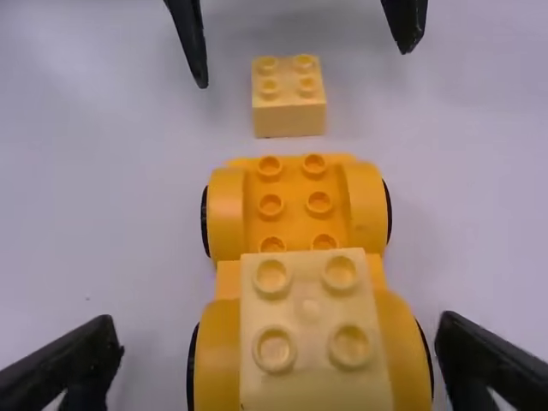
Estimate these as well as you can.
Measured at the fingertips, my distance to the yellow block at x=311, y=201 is 4 centimetres.
